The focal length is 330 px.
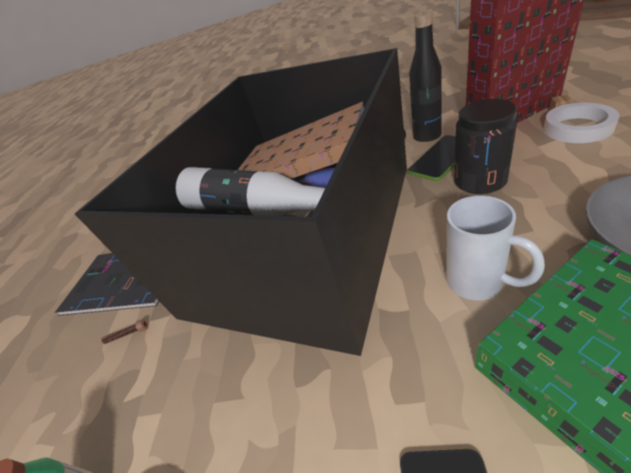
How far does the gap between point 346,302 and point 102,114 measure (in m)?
1.834

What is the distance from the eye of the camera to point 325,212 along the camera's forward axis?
27.1cm

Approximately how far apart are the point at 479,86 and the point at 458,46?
1.963 feet

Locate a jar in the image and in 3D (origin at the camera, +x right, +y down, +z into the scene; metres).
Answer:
[484,145], at (0.247, -0.133, 0.480)

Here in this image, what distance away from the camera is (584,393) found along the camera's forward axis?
27.0 centimetres

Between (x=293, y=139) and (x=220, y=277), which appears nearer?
(x=220, y=277)

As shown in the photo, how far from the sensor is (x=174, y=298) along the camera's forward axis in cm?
45.8

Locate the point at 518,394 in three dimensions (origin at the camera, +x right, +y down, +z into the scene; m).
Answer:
(0.192, 0.150, 0.311)

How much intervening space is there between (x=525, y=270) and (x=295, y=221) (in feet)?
1.102

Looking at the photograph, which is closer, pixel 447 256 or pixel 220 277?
pixel 220 277

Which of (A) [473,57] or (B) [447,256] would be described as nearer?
(B) [447,256]

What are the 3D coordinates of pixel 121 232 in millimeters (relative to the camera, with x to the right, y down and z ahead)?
(-219, -4, 370)

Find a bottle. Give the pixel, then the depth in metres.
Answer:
(244, 192), 0.415 metres

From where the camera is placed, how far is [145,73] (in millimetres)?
2161

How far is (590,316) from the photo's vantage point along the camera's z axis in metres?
0.312

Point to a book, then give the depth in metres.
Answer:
(306, 146), 0.496 metres

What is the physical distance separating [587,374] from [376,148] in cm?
30.9

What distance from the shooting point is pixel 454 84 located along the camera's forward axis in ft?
2.852

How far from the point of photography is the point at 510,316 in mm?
331

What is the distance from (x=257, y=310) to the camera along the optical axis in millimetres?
399
